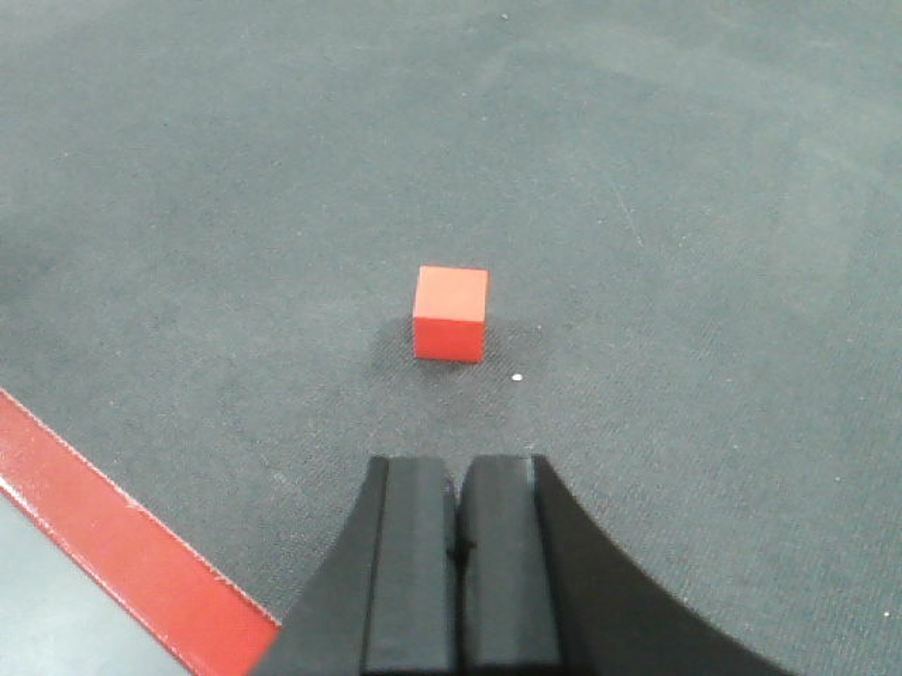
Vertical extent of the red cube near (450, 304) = 3.3 cm
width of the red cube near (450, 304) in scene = 3.4 cm
